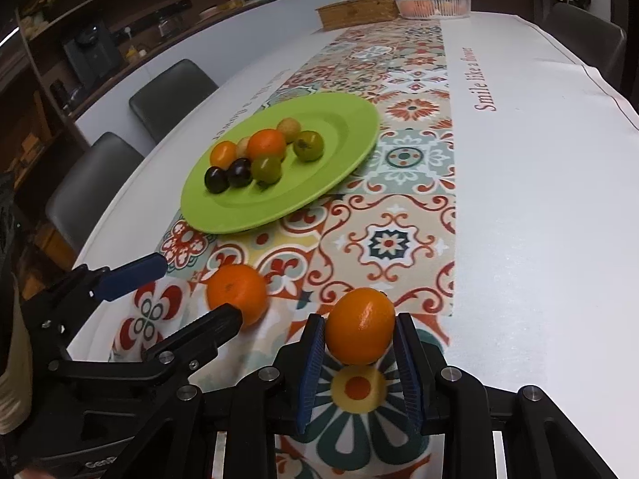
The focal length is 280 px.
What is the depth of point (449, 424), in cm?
6.1
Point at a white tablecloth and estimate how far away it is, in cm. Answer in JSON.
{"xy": [559, 227], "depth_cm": 15.5}
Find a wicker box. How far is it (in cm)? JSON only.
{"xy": [355, 13], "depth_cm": 68.3}
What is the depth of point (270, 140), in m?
0.238
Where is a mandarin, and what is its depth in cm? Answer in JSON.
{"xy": [237, 291], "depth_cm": 14.9}
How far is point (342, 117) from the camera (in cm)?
26.8
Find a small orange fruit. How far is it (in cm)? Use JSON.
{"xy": [360, 326], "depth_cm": 11.1}
